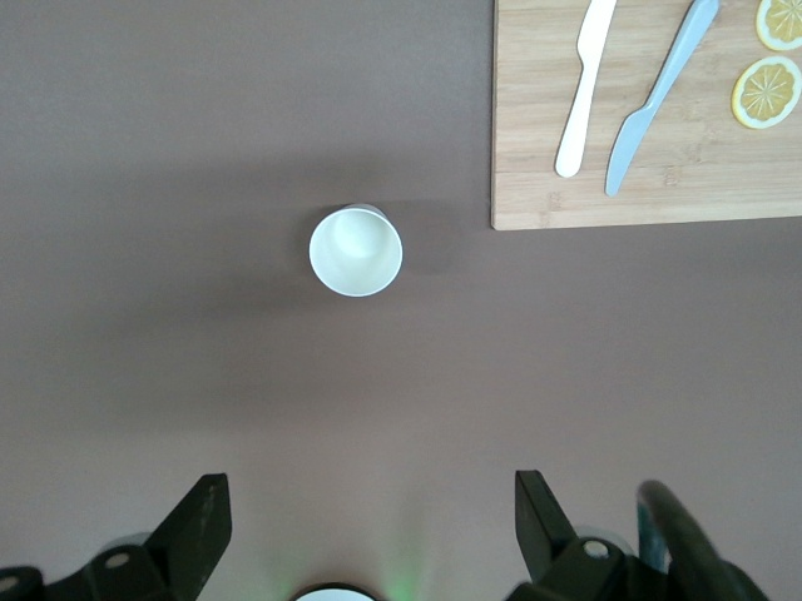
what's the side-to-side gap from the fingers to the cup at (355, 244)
34 mm left
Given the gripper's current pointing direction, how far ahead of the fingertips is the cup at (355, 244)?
328 mm
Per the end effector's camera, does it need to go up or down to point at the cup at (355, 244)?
up
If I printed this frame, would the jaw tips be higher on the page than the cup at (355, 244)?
no
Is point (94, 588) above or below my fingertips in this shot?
below
